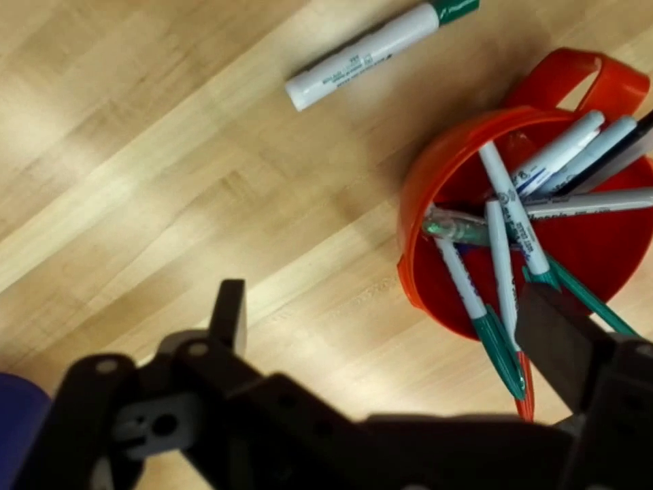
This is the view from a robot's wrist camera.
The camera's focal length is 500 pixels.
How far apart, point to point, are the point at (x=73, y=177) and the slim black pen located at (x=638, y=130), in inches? 12.6 in
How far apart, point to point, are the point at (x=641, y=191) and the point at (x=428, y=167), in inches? 4.1 in
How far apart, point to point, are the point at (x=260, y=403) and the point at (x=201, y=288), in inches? 10.9 in
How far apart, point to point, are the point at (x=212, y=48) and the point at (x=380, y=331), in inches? 9.3 in
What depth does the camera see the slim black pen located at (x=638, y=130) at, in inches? 10.2 in
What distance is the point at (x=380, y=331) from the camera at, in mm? 392 mm
